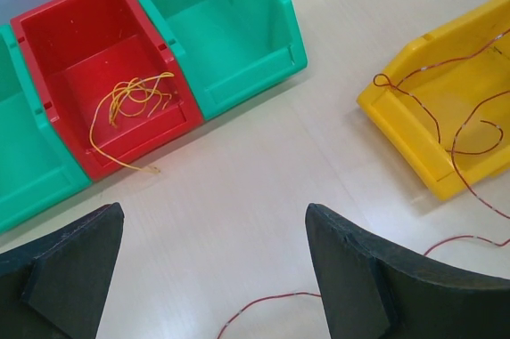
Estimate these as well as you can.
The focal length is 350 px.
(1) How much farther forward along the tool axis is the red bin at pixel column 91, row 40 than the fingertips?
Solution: 28.6 centimeters.
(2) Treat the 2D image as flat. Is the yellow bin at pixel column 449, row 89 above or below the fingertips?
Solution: Above.
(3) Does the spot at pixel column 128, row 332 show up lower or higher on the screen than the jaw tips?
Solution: Lower.
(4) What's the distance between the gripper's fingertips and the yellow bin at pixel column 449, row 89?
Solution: 32.3 centimeters.
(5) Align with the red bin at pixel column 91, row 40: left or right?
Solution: Left.
